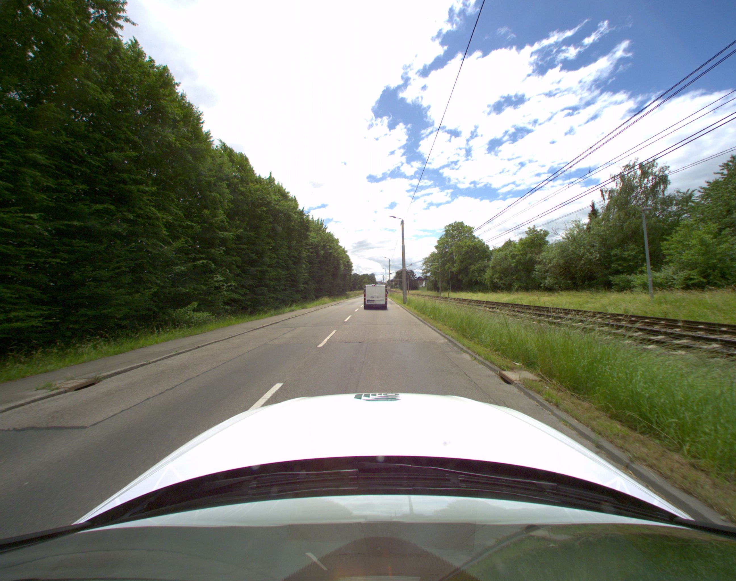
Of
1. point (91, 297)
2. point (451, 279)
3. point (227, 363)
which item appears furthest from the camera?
point (451, 279)

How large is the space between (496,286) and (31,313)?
5332 cm

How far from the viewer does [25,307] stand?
7541mm

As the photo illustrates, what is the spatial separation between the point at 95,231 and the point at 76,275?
1545 mm

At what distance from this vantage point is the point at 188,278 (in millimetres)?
14861

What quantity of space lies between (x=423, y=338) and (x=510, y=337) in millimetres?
2954

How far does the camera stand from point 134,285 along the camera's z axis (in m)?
10.9

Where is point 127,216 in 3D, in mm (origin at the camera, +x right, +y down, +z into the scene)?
(-8464, -2484, 9509)

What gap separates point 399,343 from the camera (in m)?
7.92

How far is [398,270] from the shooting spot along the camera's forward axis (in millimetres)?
62758

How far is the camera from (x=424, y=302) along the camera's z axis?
17.8 metres

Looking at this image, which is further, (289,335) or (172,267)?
(172,267)

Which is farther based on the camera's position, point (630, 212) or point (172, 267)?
point (630, 212)

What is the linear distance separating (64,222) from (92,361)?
5.19 m

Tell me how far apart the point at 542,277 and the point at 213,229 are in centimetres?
4084

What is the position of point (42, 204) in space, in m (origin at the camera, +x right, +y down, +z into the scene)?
(-10.21, -2.56, 8.50)

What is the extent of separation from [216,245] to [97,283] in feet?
21.9

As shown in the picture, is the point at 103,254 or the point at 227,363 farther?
the point at 103,254

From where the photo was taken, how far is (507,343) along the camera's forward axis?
583cm

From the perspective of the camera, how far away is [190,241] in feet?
46.6

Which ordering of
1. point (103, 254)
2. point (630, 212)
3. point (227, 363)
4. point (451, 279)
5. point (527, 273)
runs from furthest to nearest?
1. point (451, 279)
2. point (527, 273)
3. point (630, 212)
4. point (103, 254)
5. point (227, 363)

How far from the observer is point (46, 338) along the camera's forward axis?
8.08m

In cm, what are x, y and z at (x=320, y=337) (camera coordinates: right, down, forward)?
(-175, 158, 913)
